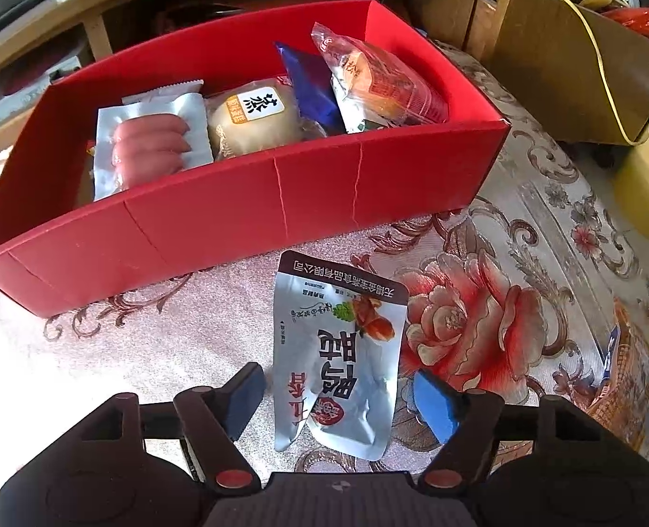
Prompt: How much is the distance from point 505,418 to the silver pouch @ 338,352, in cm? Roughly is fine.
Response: approximately 8 cm

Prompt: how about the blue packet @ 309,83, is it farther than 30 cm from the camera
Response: no

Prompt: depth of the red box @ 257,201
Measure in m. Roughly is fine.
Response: approximately 0.15 m

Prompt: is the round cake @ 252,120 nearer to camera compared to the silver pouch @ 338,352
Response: no

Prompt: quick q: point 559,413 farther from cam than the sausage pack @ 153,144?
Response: no

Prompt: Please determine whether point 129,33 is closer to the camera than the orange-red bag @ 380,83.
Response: no

